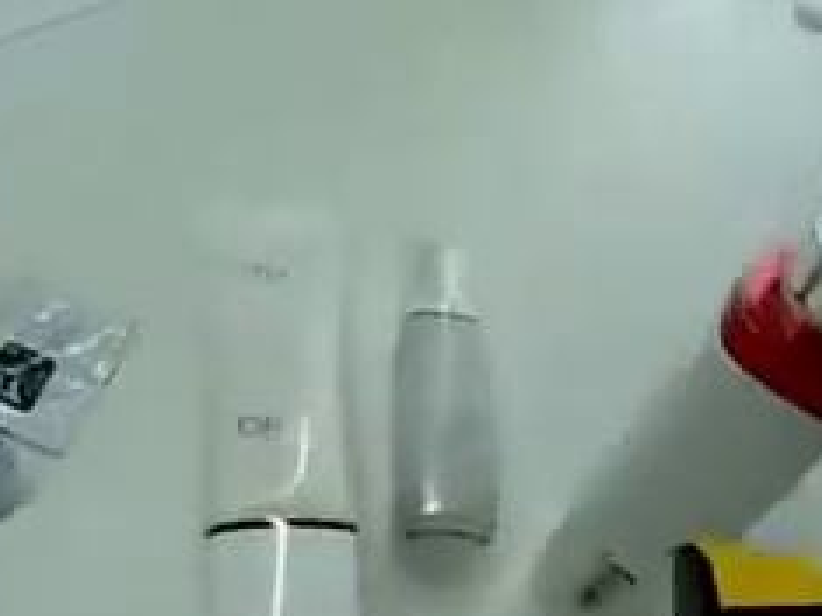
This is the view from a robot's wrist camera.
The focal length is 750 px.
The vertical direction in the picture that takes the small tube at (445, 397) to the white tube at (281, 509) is down.
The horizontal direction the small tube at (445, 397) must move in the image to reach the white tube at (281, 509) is left.
